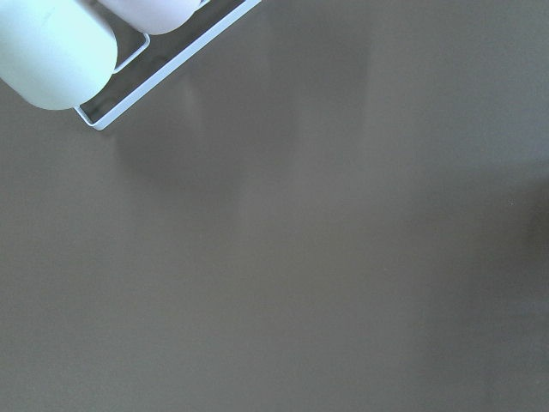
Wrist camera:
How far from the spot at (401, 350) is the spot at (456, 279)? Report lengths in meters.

0.074

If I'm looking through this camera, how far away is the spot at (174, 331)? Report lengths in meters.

0.332

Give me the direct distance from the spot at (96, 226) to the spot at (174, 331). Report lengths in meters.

0.112

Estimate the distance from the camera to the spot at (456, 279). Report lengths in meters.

0.326

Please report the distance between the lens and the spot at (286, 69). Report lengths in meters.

0.347

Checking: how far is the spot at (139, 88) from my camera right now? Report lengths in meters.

0.339

